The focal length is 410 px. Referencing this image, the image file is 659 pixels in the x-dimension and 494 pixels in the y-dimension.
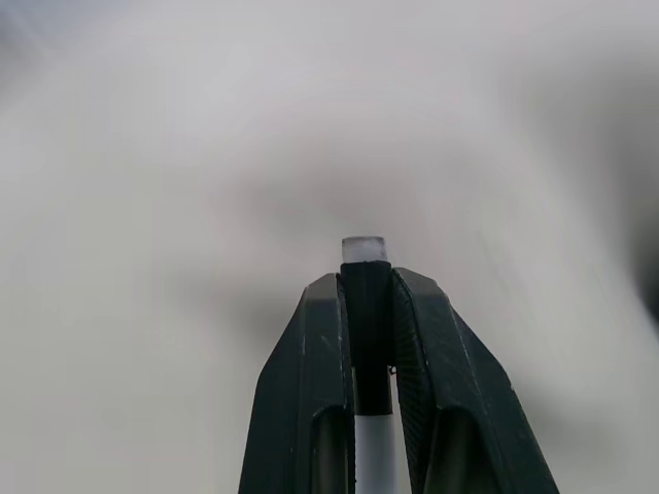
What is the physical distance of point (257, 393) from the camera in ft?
0.211

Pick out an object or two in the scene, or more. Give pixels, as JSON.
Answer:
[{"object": "short black-and-white marker", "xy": [372, 443]}]

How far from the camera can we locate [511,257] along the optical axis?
0.498ft

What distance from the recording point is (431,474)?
6.4cm

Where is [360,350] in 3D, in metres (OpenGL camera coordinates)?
(0.007, -0.022, -0.088)

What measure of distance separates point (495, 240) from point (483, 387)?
10.6 cm

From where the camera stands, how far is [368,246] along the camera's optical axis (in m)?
0.099

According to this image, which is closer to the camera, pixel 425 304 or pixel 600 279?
pixel 425 304

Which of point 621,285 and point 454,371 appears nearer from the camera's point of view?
point 454,371

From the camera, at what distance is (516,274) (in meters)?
0.148

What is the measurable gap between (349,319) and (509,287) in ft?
0.274

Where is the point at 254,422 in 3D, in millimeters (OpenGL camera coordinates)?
(-11, -26, -61)

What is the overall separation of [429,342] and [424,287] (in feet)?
0.053

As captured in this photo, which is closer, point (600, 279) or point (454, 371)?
point (454, 371)

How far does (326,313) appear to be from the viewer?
75 mm

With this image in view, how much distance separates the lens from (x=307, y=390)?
6.2 centimetres

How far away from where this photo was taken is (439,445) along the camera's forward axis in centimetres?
6.1

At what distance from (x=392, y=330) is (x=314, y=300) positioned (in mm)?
20
